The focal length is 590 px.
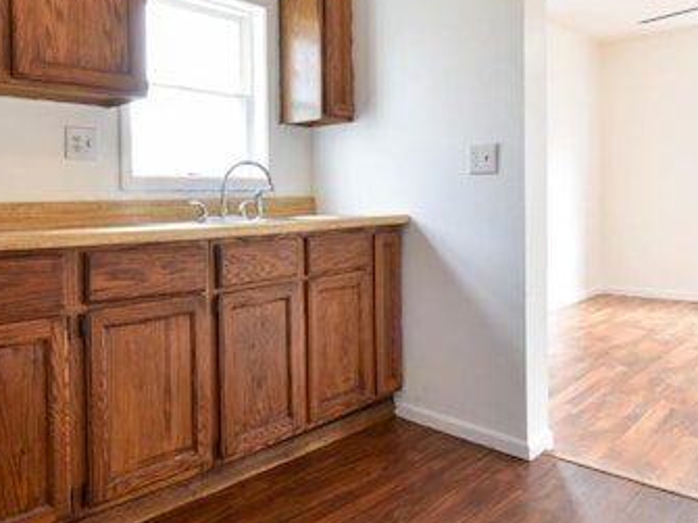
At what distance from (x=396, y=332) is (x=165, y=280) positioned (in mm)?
1258

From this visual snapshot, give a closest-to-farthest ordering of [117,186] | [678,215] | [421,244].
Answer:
[117,186], [421,244], [678,215]

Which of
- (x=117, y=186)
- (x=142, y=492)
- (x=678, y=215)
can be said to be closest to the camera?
(x=142, y=492)

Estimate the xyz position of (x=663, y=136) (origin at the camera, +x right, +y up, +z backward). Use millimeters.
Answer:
(2981, 1218, -5785)

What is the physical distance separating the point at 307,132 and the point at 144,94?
1.14 metres

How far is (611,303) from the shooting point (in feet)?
18.8

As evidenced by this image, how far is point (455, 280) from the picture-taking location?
8.56ft

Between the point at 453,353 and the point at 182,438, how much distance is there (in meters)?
1.23

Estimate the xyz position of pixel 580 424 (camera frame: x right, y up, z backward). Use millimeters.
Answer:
(1013, -706, -2773)

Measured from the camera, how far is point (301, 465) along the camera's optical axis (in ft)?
7.69

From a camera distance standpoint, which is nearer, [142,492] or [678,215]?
[142,492]

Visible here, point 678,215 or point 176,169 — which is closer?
point 176,169

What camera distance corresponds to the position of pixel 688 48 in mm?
5508

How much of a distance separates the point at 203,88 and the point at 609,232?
16.0 feet

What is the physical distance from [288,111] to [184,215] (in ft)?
2.49

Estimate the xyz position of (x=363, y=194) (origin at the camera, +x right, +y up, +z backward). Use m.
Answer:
(0.06, 0.34, -2.91)

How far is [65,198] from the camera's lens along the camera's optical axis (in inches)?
84.2

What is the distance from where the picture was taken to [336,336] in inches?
98.4

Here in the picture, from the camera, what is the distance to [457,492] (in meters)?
2.15

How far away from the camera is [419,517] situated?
6.49 feet

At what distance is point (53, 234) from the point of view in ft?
5.21

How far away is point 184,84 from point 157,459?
1606 millimetres

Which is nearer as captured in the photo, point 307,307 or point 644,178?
point 307,307
